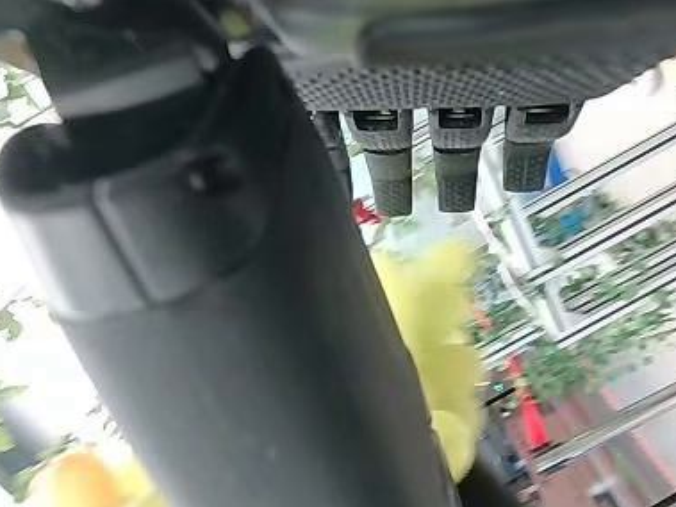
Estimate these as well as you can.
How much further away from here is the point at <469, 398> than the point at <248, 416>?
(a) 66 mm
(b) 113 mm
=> a
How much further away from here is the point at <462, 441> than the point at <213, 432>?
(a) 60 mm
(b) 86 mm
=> a
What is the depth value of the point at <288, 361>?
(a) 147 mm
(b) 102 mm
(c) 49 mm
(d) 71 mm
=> d
